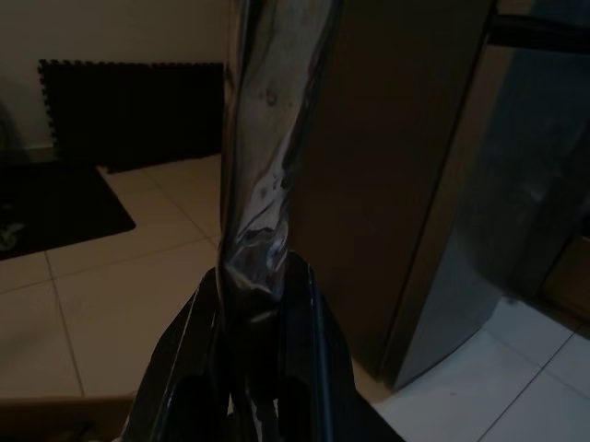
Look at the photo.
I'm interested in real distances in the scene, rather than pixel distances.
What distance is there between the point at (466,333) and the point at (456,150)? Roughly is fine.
0.58 meters
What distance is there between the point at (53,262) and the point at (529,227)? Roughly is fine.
1.38 meters
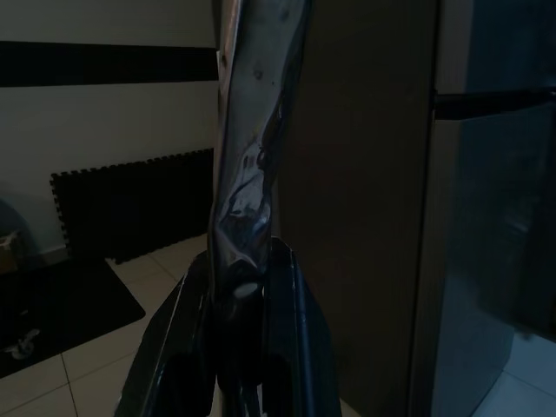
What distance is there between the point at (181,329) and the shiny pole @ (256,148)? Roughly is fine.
0.04 meters
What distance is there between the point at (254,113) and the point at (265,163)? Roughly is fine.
0.01 meters
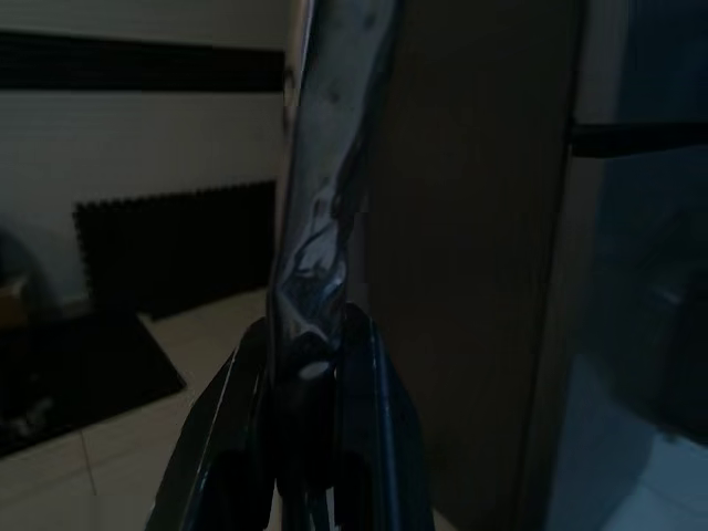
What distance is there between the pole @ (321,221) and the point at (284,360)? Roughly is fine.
0.02 meters
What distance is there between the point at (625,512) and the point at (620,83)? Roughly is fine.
0.86 meters
